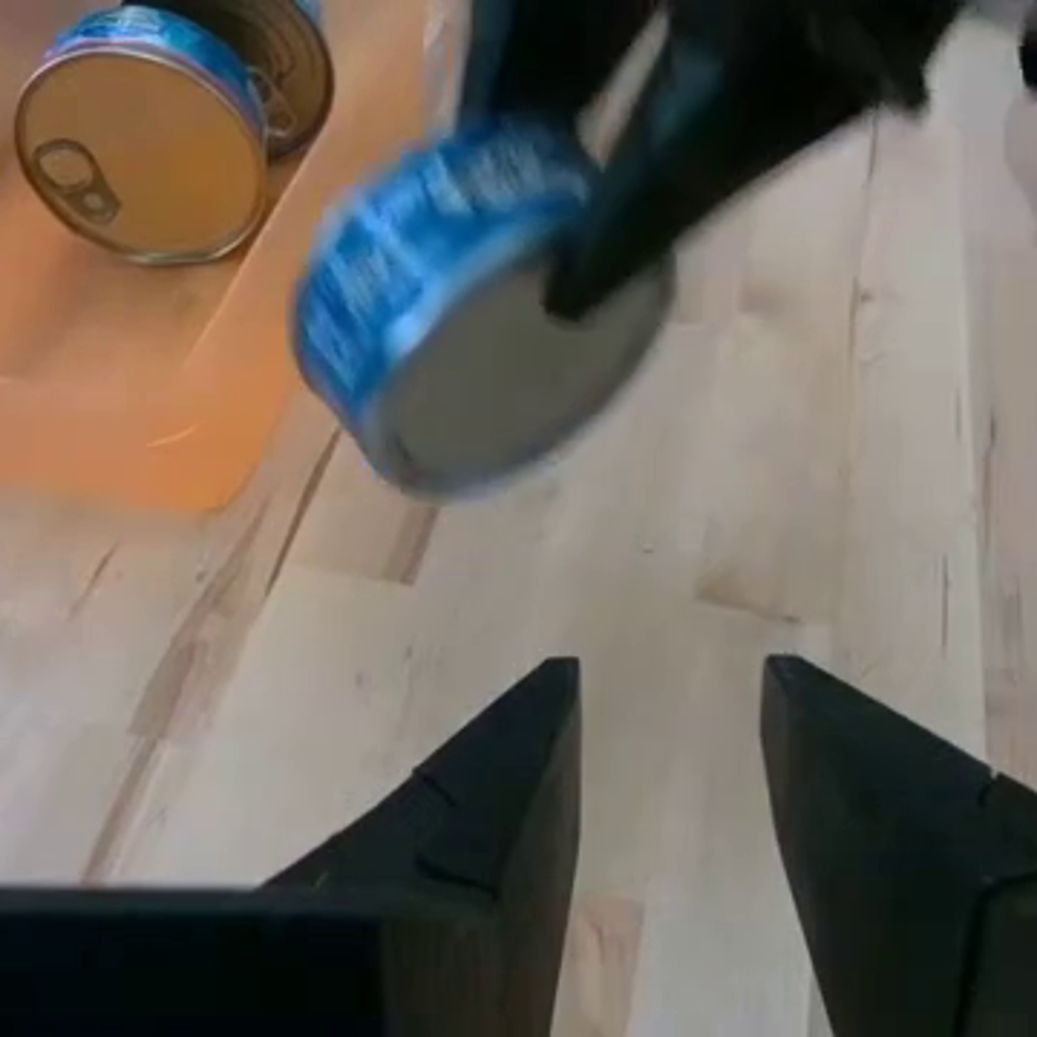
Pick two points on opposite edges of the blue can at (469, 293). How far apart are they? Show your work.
Actual size: about 7.0 cm
Edges: (381, 176), (575, 434)
Size in the image = sqrt((575 - 381)^2 + (434 - 176)^2) = 323 px
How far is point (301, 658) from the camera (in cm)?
27.9
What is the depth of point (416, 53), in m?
0.398
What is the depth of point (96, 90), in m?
0.324
